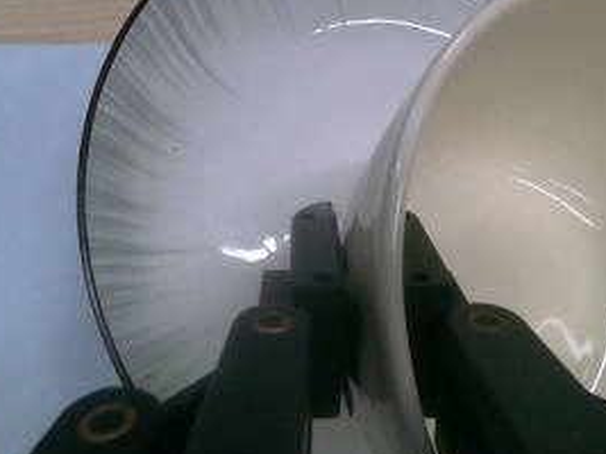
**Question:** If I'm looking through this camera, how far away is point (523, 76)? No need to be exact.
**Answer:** Somewhere near 10 cm.

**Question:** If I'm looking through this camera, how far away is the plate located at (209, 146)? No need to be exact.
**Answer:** Somewhere near 13 cm.

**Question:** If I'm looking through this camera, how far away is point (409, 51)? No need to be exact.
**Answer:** Somewhere near 16 cm.

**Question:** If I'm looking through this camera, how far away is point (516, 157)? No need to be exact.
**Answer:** Somewhere near 13 cm.

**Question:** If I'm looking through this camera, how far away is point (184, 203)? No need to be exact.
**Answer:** Somewhere near 12 cm.

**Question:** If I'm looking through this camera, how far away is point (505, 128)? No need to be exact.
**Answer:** Somewhere near 12 cm.

